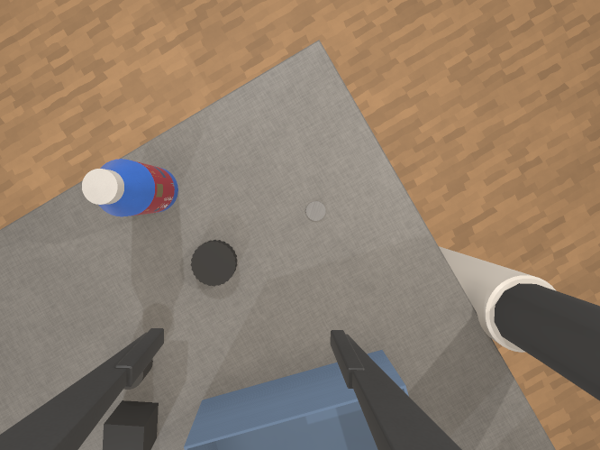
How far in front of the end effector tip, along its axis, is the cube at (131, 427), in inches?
9.0 inches
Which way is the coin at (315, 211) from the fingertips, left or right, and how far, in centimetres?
6.3 centimetres to the right
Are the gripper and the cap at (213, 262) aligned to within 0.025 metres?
no
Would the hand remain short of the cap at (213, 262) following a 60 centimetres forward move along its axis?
no
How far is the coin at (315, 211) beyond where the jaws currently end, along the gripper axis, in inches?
10.4 inches
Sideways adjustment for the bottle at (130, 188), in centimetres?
11.6 centimetres to the left
